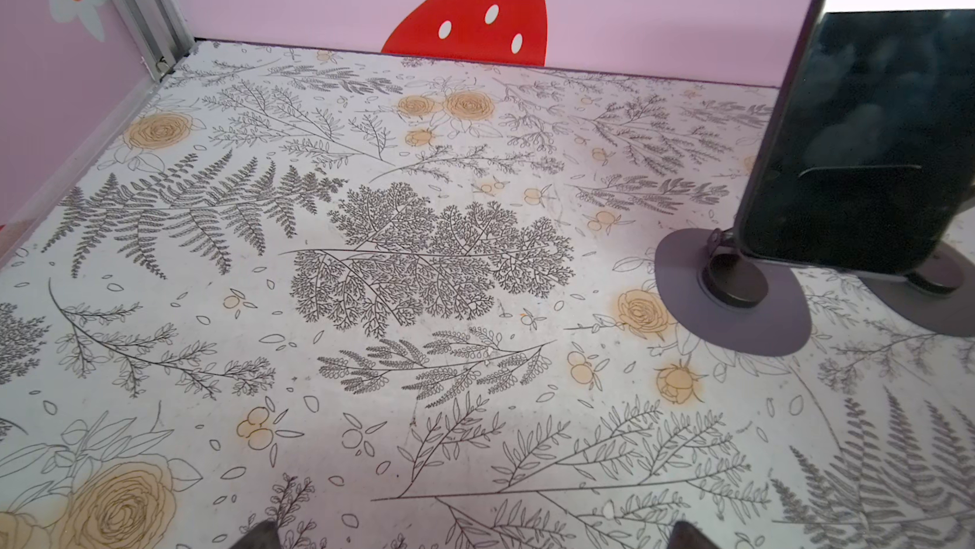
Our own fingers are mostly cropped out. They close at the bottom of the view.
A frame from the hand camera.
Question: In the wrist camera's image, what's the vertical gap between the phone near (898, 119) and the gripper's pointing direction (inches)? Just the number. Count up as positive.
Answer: +3.3

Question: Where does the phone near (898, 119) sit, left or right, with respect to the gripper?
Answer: right

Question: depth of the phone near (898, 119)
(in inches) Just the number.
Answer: 5.4

